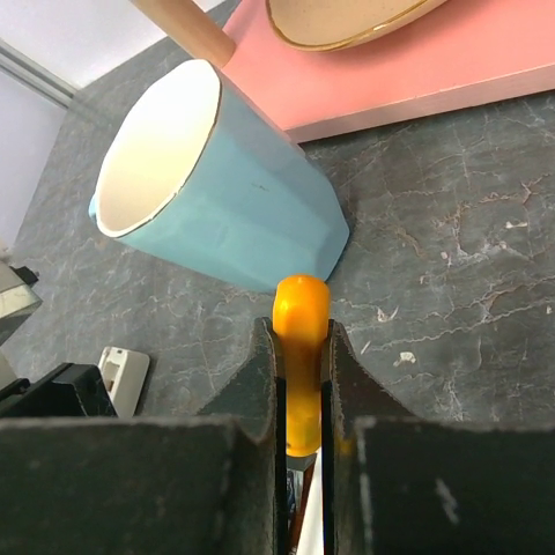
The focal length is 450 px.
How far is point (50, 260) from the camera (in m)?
0.51
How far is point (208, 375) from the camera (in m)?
0.28
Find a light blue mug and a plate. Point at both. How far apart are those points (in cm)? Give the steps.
Light blue mug: at (205, 187), depth ≈ 16.6 cm
Plate: at (320, 26), depth ≈ 25.9 cm
Offset across the image ≈ 12.1 cm
Depth offset = 25.9 - 16.6 = 9.3 cm
Total distance = sqrt(offset across the image^2 + depth offset^2) = sqrt(12.1^2 + 9.3^2) = 15.3 cm
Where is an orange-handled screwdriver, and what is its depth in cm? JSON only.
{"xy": [303, 295], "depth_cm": 11.9}
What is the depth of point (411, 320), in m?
0.21
